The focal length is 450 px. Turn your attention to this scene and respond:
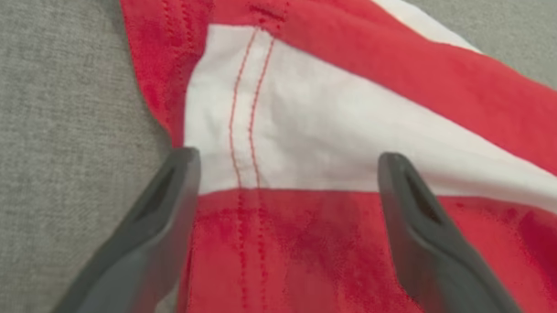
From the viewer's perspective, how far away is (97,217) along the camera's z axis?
11.2 cm

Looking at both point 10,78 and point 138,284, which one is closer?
point 138,284

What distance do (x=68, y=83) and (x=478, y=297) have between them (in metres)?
0.11

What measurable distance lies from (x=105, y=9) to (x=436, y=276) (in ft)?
0.40

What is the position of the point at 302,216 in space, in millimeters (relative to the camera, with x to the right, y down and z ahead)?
(6, 16, 118)

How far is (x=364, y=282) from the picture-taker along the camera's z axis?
0.388 feet

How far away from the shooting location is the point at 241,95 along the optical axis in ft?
0.38

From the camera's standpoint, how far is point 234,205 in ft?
0.38

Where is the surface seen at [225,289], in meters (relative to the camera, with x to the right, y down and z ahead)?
(-0.013, 0.033, 0.112)

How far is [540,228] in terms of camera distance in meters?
0.12

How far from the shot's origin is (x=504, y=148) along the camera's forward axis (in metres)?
0.12

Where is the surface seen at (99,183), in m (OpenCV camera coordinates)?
(-0.047, 0.007, 0.115)

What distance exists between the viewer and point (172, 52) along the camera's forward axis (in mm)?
127

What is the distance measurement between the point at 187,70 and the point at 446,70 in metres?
0.07

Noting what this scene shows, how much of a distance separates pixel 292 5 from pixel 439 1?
0.463 ft

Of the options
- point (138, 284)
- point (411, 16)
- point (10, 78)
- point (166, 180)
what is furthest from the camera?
point (411, 16)

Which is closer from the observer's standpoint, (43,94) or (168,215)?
(168,215)

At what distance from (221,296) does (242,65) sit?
0.194ft

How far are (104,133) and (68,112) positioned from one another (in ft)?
0.04

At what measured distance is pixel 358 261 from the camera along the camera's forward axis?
119 millimetres

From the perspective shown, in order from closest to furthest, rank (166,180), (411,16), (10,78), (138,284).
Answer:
(138,284) → (166,180) → (10,78) → (411,16)

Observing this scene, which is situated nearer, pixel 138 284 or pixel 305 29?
pixel 138 284

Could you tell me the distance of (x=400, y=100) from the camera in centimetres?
11.7
